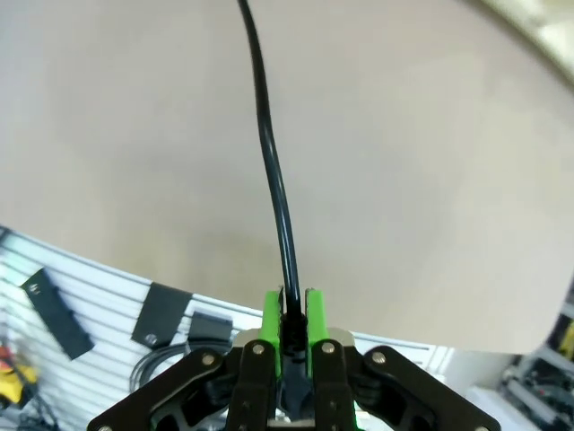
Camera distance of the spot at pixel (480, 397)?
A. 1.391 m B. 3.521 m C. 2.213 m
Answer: A
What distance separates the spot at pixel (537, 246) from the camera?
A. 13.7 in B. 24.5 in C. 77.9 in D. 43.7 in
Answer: A
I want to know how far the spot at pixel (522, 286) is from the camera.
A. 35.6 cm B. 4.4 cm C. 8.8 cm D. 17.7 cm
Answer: A
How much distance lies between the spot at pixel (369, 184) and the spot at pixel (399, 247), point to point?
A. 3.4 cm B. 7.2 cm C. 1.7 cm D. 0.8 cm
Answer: B
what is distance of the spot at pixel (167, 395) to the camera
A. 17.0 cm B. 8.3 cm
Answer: B
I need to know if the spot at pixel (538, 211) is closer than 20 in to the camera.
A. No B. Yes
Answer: B
